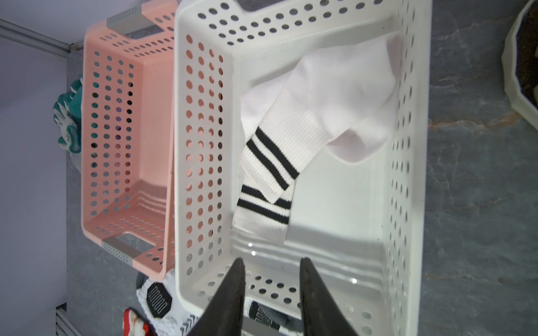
Q1. How distant is the white basket at column 357, row 217 from the gripper fingertips?
A1. around 5.3 in

Q2. Determine the left-right offset of the white sock at column 340, row 83 from the fingertips.
A2. right 2.4 in

Q3. To get the white sock at column 340, row 83 straight ahead of the gripper, up or down in its camera view?
A3. up

Q4. How much reach is still needed along the approach axis to get level with the white sock at column 340, row 83?
A4. around 4.6 in

